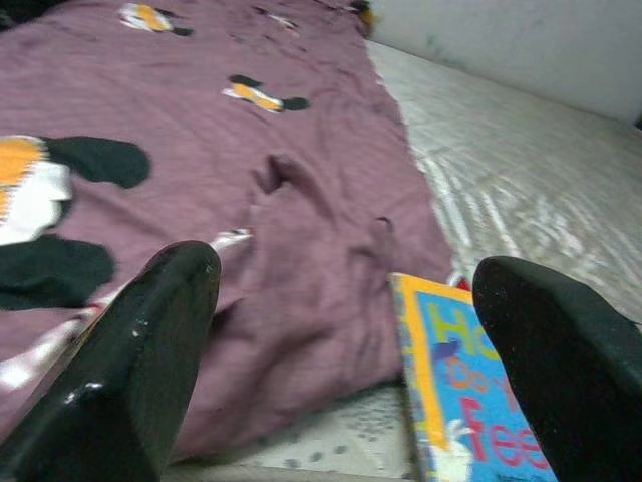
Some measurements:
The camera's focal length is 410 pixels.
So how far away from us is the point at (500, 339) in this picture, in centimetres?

9 centimetres.

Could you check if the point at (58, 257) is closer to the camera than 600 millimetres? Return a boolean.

True

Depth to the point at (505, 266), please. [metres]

0.09 metres.

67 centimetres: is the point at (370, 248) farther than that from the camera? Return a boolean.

False

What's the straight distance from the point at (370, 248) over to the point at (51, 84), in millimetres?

427 millimetres.

